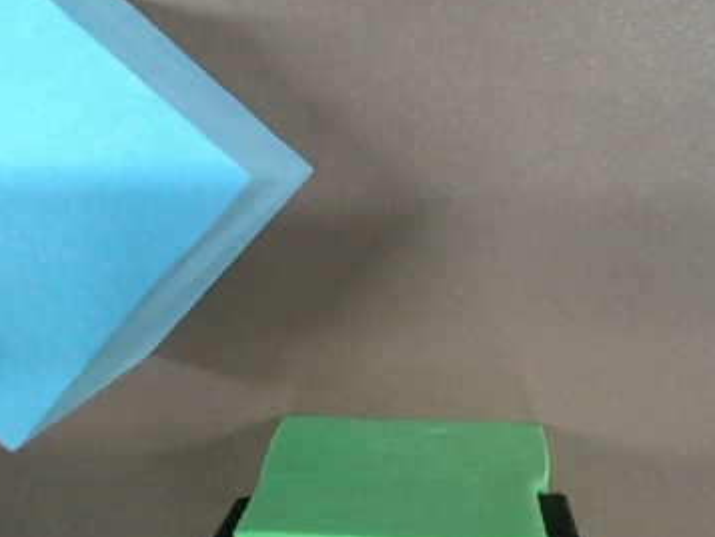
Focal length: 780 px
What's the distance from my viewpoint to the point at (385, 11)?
174 millimeters
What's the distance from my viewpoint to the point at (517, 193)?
176 millimeters
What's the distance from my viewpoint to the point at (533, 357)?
182 millimeters
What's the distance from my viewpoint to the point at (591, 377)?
181 millimeters
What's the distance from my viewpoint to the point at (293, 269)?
185 millimeters
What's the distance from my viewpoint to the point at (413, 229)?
181 millimeters
